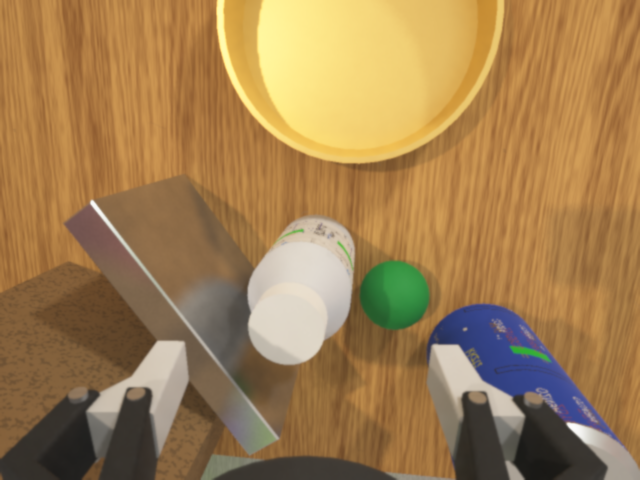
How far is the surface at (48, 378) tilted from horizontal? 90°
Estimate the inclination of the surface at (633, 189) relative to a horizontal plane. 0°
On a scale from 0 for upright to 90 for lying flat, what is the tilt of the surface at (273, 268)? 26°
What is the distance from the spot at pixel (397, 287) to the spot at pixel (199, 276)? 103 millimeters
